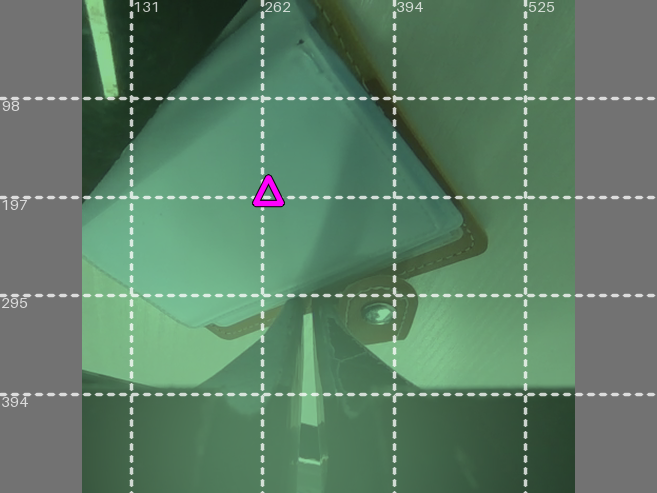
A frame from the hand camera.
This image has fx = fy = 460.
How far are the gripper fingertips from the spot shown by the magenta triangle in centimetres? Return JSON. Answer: {"value_cm": 5.5}
